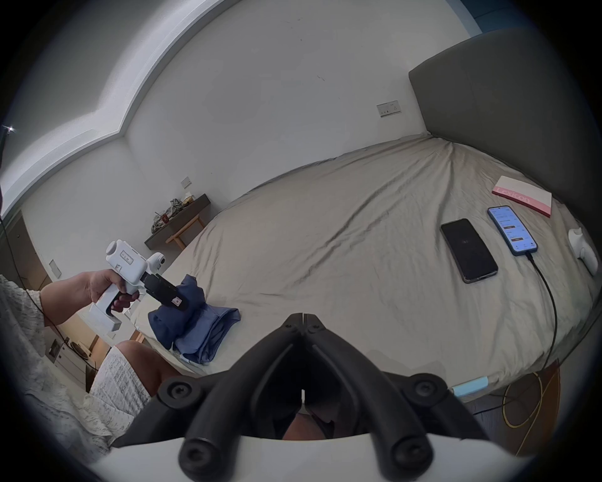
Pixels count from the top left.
depth of the spot at pixel x=377, y=120 Answer: 106.5 cm.
Determine whether the spot at pixel x=301, y=246 is positioned farther from the camera than the spot at pixel x=163, y=244. Answer: No.
Is the spot at pixel x=337, y=322 or the spot at pixel x=247, y=215 the nearer one? Answer: The spot at pixel x=337, y=322.
